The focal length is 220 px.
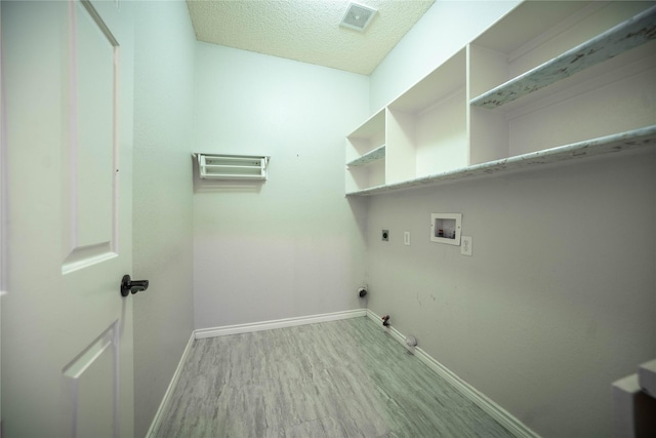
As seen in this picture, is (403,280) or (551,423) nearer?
(551,423)

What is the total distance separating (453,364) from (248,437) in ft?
4.26

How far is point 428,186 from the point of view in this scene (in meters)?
1.69

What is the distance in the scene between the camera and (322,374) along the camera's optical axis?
1595 millimetres

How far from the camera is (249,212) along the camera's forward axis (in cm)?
221

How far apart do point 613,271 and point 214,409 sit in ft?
6.66

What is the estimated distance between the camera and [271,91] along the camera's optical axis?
7.40 feet

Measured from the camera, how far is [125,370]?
76 cm

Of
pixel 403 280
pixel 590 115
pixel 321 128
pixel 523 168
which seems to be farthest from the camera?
pixel 321 128

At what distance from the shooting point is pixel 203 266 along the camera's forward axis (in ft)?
6.93

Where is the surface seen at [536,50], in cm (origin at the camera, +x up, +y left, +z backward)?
(80, -99, -107)

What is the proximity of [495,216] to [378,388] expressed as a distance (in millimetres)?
1285

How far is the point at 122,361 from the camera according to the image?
0.74 m

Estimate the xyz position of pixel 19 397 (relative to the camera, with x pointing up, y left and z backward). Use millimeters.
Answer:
(-329, 569, -414)

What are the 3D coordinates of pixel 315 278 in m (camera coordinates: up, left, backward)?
(-0.64, 0.14, -2.40)

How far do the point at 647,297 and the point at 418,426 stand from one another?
113cm

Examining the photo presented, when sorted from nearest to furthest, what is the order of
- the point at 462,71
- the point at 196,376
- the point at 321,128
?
the point at 462,71 < the point at 196,376 < the point at 321,128

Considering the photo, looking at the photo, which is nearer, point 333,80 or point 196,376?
point 196,376

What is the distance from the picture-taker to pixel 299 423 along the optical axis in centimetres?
123

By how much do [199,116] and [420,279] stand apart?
241cm

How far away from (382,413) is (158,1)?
2.58m

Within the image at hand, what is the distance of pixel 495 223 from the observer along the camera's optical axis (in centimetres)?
125

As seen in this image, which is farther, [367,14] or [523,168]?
[367,14]
